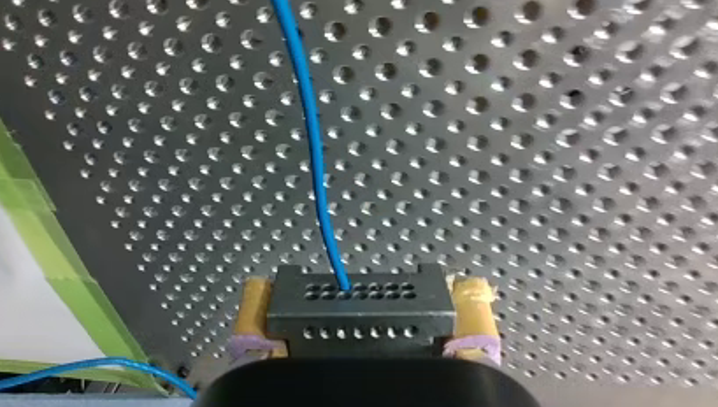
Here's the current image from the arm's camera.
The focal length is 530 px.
less depth (the spot at column 683, row 342 vs the spot at column 427, row 99): The spot at column 427, row 99.
the spot at column 239, row 57 observed depth: 9.9 in.
the spot at column 197, row 167 range from camera: 11.8 in.
deeper of the spot at column 622, row 95 and the spot at column 236, row 220: The spot at column 236, row 220.
point-to-point distance the spot at column 239, row 57–the spot at column 622, row 95: 6.8 in.
